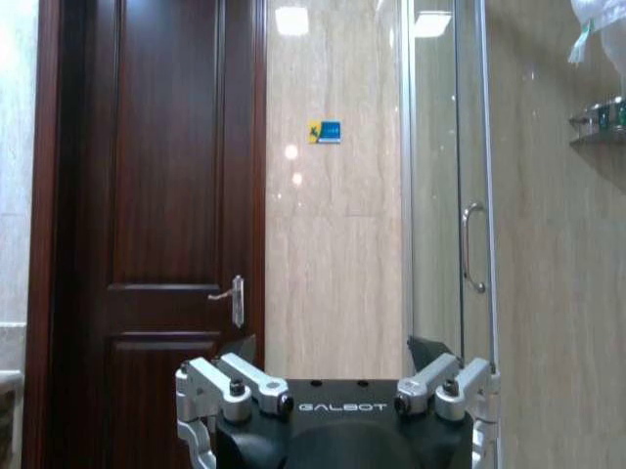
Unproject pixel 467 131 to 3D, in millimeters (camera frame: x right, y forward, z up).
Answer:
(369, 782, 197)

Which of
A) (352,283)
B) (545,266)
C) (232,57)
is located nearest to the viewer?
(545,266)

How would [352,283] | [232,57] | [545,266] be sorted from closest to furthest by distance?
[545,266]
[352,283]
[232,57]

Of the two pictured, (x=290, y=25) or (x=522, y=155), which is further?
(x=290, y=25)

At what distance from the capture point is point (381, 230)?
1163mm

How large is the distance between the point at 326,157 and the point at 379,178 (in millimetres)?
204

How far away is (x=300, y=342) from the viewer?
3.697 feet

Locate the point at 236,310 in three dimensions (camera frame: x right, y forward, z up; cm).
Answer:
(-31.0, 122.7, -20.8)

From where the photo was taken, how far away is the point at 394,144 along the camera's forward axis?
3.935ft

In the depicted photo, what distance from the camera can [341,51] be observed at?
1218mm

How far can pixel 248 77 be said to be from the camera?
1297 mm

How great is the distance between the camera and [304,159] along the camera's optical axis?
1.190 m

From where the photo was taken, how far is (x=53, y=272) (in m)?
1.122

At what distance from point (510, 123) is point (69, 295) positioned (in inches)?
59.62

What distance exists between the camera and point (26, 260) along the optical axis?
1.129m

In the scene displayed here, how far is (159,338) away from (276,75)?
877 mm

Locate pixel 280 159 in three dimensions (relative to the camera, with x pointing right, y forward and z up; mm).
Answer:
(-135, 1187, 219)

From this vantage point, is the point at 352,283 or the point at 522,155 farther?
the point at 352,283

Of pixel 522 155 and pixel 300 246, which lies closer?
pixel 522 155

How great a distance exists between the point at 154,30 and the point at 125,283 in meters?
0.776

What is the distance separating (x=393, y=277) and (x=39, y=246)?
4.117 feet

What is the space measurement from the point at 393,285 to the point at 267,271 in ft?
1.502

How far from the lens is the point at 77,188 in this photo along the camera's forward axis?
1.229 m
